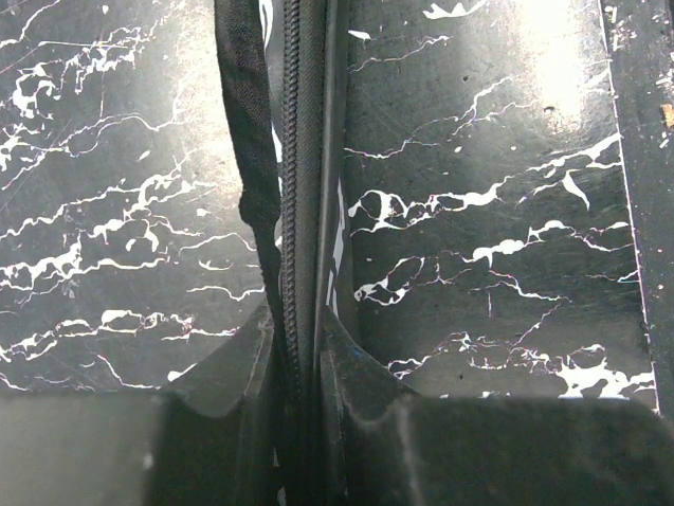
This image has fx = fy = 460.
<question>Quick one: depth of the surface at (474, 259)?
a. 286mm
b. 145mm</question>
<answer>a.</answer>
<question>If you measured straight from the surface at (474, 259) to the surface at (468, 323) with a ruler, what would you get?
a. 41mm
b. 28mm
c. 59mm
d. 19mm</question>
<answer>a.</answer>
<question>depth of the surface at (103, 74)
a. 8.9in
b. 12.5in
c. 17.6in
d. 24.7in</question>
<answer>b.</answer>
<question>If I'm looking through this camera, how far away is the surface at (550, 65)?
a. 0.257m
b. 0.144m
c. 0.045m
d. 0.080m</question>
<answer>a.</answer>
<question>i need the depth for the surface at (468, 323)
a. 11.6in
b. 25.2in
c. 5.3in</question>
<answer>a.</answer>
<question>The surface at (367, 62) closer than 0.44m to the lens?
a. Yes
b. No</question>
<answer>a.</answer>
